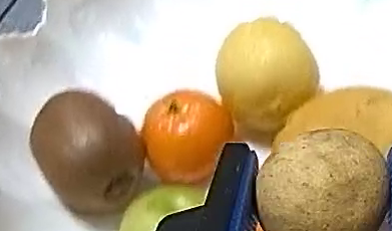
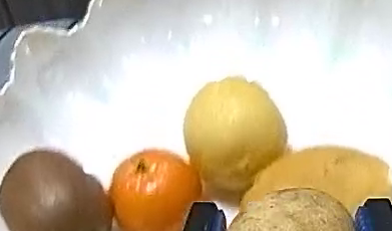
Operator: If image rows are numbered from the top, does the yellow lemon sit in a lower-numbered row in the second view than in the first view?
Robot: no
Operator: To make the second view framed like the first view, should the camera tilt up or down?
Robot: down
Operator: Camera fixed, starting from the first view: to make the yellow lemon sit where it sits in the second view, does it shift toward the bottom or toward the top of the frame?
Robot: toward the bottom
